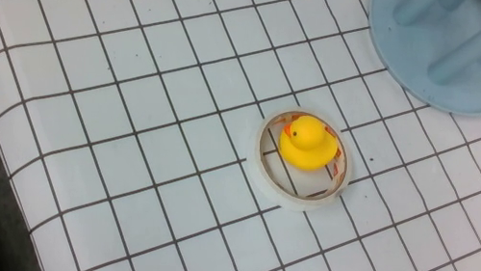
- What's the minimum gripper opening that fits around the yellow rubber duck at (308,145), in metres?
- I'd say 0.048 m.
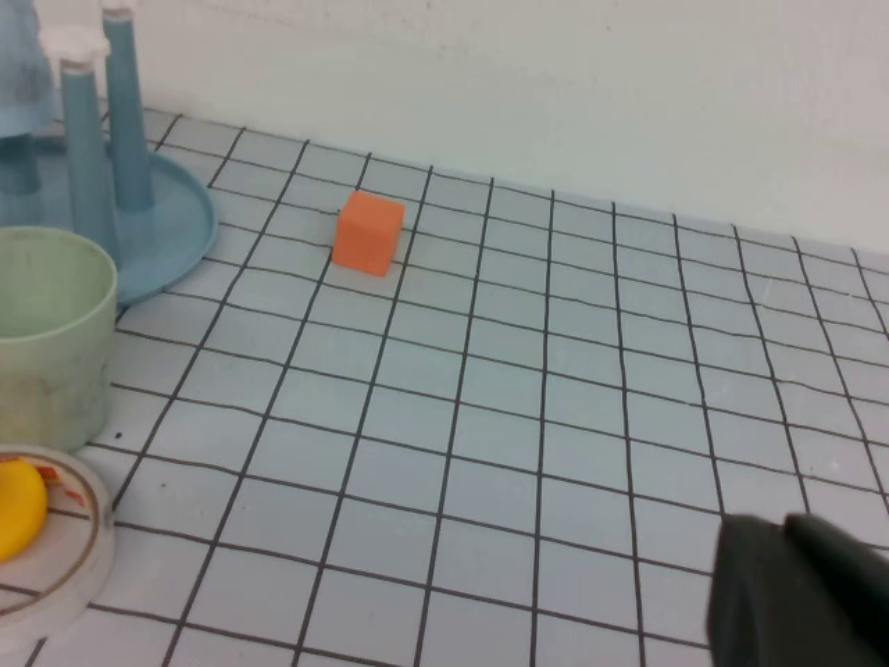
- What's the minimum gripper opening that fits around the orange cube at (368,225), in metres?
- I'd say 0.038 m.
